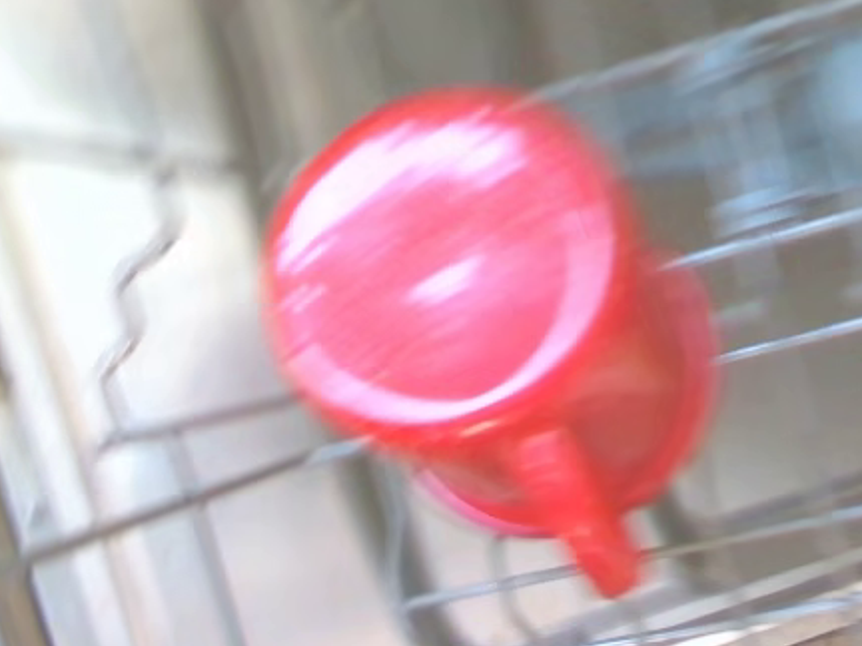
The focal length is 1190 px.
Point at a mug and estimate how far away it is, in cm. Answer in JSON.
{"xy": [477, 314], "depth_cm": 24.7}
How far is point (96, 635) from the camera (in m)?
0.468
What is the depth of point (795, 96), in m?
0.336
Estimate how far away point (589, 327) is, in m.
0.243
